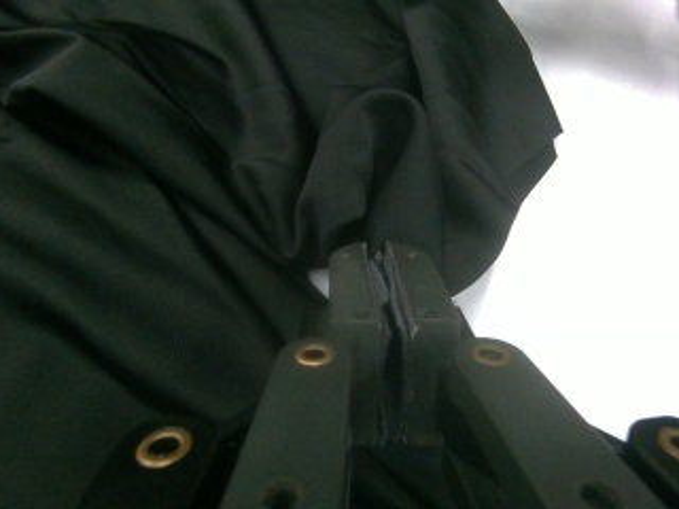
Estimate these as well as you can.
measured depth of the black cloth at (96, 213): 11 cm
distance from the surface at (287, 200) to the black cloth at (96, 213): 5 cm
the surface at (410, 174) distance from lens: 15 cm
the surface at (217, 30) distance from the surface at (183, 363): 14 cm
